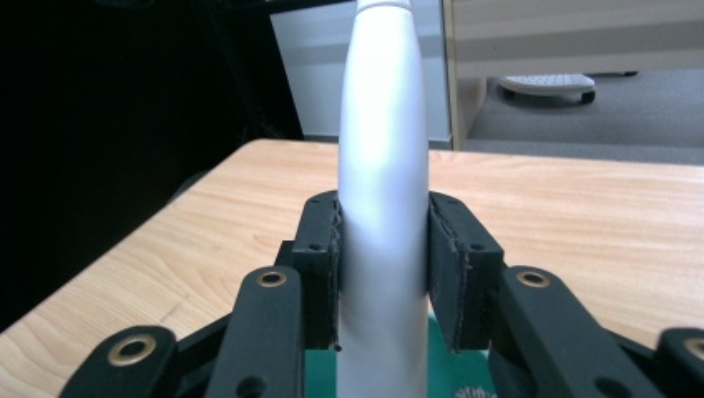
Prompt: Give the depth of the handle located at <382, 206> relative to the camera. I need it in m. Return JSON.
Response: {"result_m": 0.090}

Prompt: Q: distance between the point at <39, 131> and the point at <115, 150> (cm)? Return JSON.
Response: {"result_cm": 16.7}

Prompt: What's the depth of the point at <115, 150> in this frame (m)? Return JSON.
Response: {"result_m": 0.948}

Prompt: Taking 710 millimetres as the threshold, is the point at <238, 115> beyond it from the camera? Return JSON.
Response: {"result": true}

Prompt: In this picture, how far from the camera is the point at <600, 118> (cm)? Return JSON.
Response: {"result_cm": 146.5}

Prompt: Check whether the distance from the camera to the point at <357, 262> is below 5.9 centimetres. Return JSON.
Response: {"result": false}

